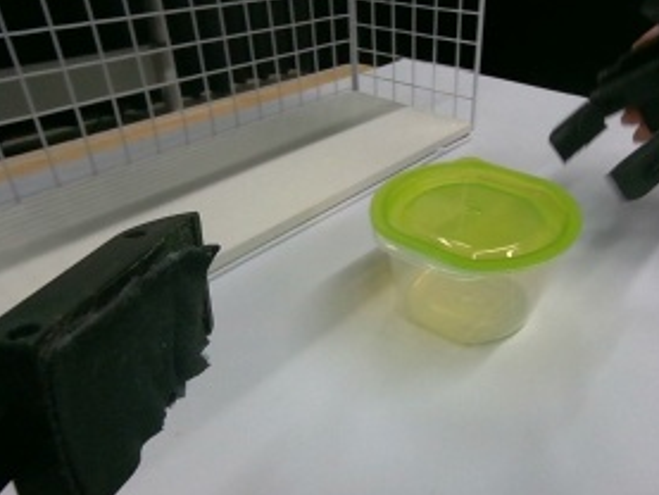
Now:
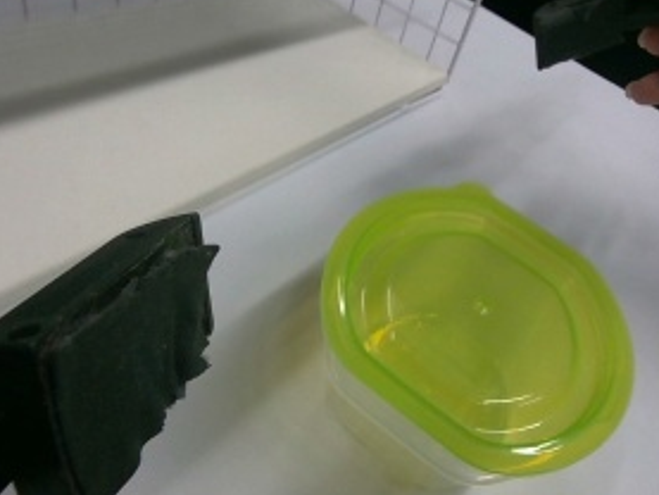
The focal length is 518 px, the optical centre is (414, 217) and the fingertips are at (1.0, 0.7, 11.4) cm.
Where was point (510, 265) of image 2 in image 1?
[498, 196]
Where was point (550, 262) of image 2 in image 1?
[525, 187]
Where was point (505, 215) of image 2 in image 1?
[493, 169]
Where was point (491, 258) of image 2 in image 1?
[484, 194]
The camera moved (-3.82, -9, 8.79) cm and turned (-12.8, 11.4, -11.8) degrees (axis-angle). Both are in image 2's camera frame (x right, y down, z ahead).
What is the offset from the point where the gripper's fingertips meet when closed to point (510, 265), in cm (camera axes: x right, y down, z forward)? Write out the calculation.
Match in image 1: (498, 196)
Lens distortion: small
Corrected for the turn = (498, 196) rotated by (12.8, -11.4, 11.8) degrees = (410, 86)
Parallax in y = 86 - 265 = -179 px
Pixels from centre = 86 - 217 = -131 px
Depth = (focal length · move down - pixels from centre · move ahead) / parallax = (518 · (-9) - (-131) · 8.79) / (-179) = (-4662 - (-1151.49)) / (-179) = -3510.51 / (-179) = 19.6 cm
Right of the camera = (x - centre x) · depth / focal length = (510 - 414) · 19.6 / 518 = 3.6 cm
Down from the camera = (y - centre y) · depth / focal length = (265 - 217) · 19.6 / 518 = 1.8 cm
From the fingertips = (right, down, depth) - fingertips = (3.6, 1.8, 19.6) - (1.0, 0.7, 11.4) = (2.6, 1.1, 8.2) cm
Between the fingers? no
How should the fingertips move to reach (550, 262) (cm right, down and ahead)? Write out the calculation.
Match in image 1: (525, 187)
Lens distortion: small
Corrected for the turn = (525, 187) rotated by (12.8, -11.4, 11.8) degrees = (438, 83)
Parallax in y = 83 - 262 = -179 px
Pixels from centre = 83 - 217 = -134 px
Depth = (focal length · move down - pixels from centre · move ahead) / parallax = (518 · (-9) - (-134) · 8.79) / (-179) = (-4662 - (-1177.86)) / (-179) = -3484.14 / (-179) = 19.5 cm
Right of the camera = (x - centre x) · depth / focal length = (550 - 414) · 19.5 / 518 = 5.1 cm
Down from the camera = (y - centre y) · depth / focal length = (262 - 217) · 19.5 / 518 = 1.7 cm
From the fingertips = (right, down, depth) - fingertips = (5.1, 1.7, 19.5) - (1.0, 0.7, 11.4) = (4.1, 1.0, 8.1) cm
Between the fingers? no
